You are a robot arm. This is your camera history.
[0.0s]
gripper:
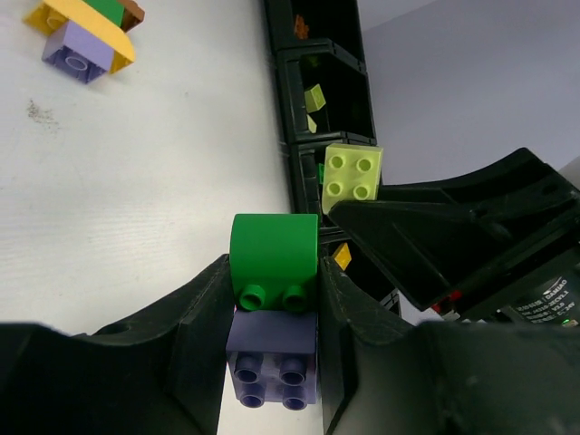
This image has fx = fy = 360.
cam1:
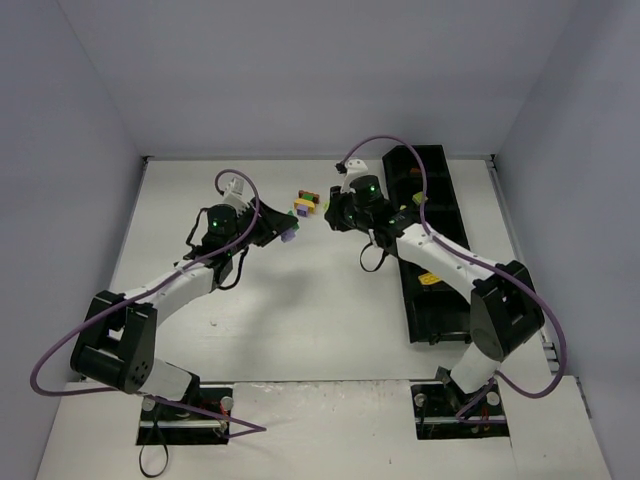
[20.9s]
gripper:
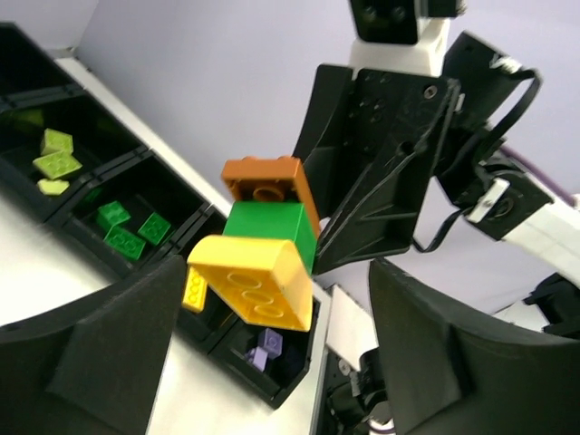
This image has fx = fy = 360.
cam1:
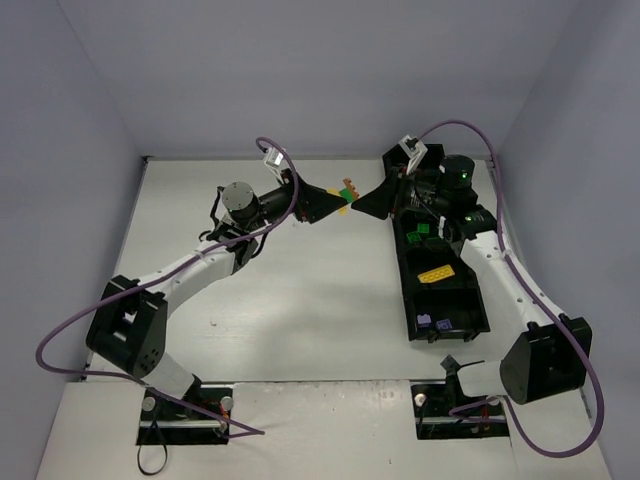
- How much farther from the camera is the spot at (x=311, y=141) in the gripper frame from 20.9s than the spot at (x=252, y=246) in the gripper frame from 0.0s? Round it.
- 3 inches.
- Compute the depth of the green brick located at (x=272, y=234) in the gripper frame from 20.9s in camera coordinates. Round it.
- 5 inches.
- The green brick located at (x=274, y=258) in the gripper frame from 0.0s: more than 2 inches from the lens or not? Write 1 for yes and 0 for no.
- 1
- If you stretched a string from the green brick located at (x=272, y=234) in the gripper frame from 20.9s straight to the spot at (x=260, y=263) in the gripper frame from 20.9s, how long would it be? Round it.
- 1 inch.
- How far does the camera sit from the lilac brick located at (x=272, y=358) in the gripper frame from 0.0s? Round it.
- 5 inches.
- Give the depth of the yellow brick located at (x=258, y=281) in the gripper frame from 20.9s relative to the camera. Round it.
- 5 inches.
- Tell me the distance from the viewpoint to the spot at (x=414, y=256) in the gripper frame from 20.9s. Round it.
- 29 inches.
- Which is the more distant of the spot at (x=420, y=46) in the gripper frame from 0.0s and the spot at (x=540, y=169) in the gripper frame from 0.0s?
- The spot at (x=420, y=46) in the gripper frame from 0.0s.
